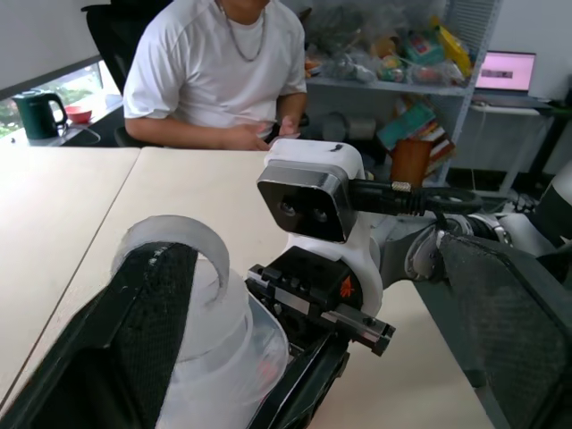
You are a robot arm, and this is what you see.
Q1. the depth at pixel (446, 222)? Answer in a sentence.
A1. The camera is separated from pixel (446, 222) by 27.3cm.

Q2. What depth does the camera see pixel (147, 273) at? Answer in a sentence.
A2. The depth of pixel (147, 273) is 7.0cm.

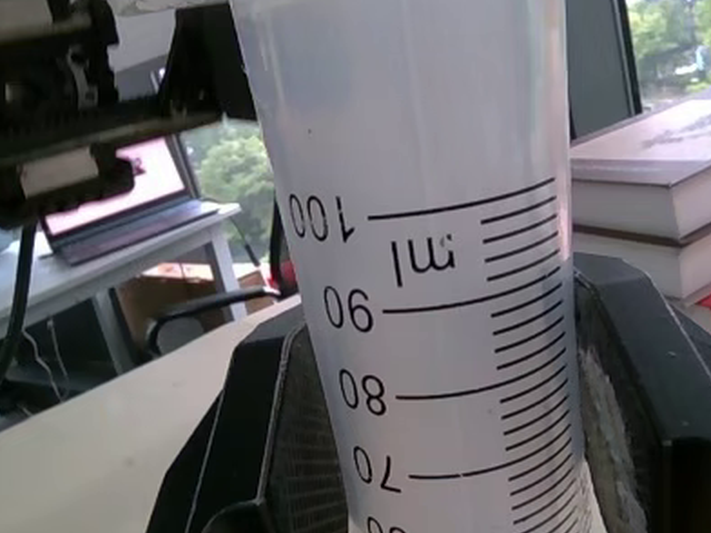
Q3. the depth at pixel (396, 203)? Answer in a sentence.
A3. The camera is separated from pixel (396, 203) by 7.0cm.

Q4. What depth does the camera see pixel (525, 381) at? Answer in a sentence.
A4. The depth of pixel (525, 381) is 7.8cm.

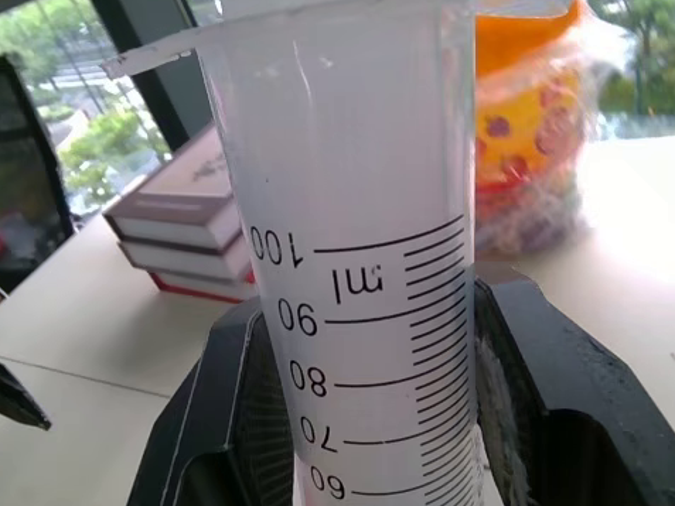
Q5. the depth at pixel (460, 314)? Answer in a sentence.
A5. The camera is separated from pixel (460, 314) by 8.0cm.

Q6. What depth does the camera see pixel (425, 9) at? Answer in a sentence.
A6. The depth of pixel (425, 9) is 6.4cm.

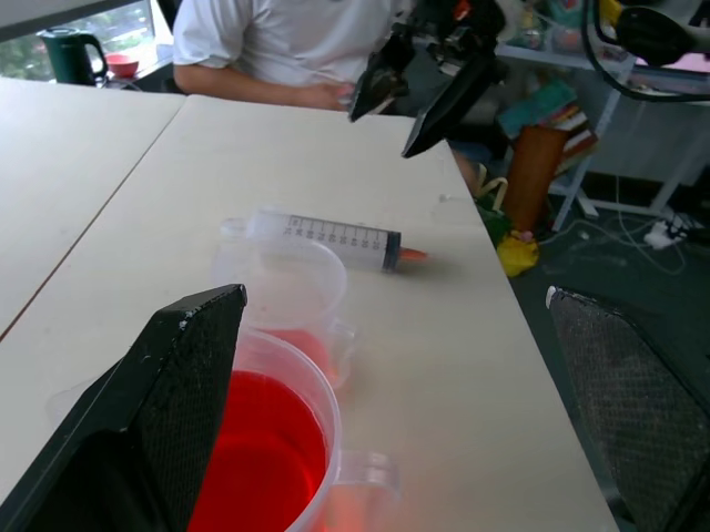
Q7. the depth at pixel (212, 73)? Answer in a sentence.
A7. The camera is separated from pixel (212, 73) by 90.2cm.

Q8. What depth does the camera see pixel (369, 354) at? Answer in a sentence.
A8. The depth of pixel (369, 354) is 32.1cm.

